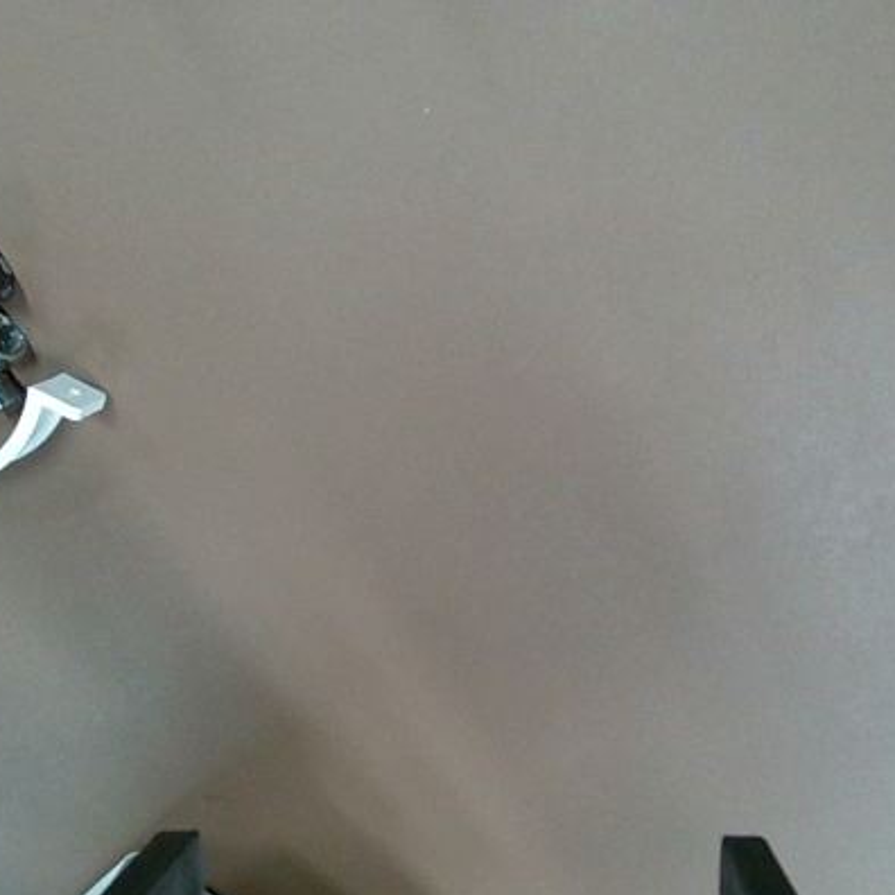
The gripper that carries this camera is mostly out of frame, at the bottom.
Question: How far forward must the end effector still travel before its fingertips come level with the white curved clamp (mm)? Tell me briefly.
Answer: About 251 millimetres.

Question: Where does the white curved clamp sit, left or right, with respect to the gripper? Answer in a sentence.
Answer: I'm going with left.

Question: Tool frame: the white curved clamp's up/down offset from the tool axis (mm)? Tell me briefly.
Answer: 111 millimetres up relative to the gripper axis.

